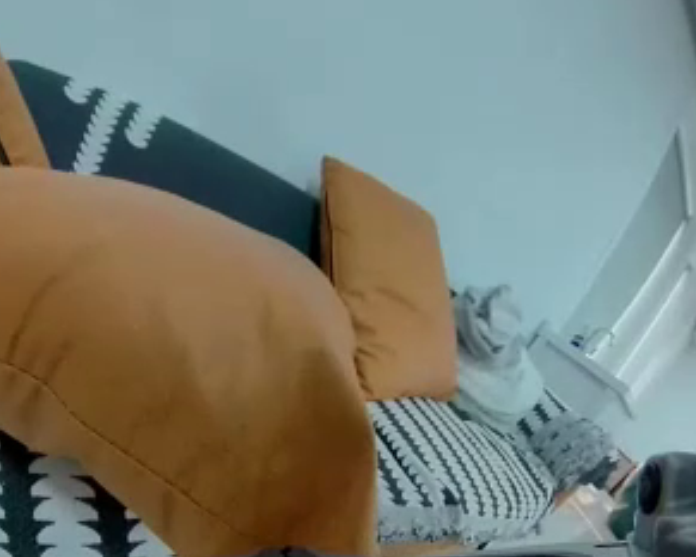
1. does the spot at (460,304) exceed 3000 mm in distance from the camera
No
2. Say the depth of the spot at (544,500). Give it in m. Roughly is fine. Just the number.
0.78
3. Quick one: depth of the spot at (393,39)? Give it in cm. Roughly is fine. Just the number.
85
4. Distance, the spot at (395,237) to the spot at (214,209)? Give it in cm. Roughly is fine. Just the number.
40
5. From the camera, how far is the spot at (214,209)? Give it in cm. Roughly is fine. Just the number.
69
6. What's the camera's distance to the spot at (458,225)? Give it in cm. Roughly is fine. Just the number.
119
